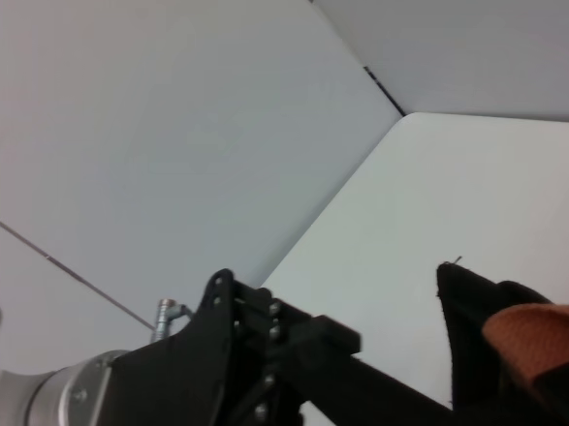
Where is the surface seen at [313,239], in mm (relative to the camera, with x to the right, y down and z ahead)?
(36, 33, 726)

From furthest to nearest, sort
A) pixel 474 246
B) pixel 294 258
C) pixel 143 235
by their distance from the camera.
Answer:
pixel 294 258 > pixel 143 235 > pixel 474 246

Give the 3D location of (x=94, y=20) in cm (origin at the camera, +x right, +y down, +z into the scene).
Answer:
(-18.1, -18.4, 56.5)

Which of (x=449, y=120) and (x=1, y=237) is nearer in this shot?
(x=1, y=237)

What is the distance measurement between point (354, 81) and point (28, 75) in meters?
0.37

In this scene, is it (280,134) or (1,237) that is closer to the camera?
(1,237)

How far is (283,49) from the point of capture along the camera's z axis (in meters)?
0.67

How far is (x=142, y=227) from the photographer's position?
637 millimetres

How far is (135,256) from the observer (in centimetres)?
64.0

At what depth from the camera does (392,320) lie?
538 millimetres

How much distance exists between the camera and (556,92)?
1.737 ft

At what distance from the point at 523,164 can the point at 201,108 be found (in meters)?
0.33

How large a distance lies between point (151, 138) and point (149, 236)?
0.352 ft

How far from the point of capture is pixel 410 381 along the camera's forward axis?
480mm

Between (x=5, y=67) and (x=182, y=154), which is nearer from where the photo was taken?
(x=5, y=67)

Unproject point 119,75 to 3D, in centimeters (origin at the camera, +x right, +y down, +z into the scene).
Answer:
(-16.4, -13.8, 58.8)

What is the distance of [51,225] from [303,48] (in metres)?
0.34

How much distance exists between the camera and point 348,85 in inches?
28.64

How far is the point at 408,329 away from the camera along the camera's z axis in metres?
0.52

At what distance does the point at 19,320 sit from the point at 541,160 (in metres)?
0.53

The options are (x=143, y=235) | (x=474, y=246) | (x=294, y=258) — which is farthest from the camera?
(x=294, y=258)

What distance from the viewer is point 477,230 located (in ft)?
1.77

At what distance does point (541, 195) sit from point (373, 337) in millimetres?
194
